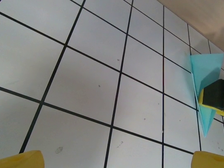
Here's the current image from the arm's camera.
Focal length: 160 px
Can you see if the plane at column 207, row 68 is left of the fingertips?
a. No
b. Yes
a
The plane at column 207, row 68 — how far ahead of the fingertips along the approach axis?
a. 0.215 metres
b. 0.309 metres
b
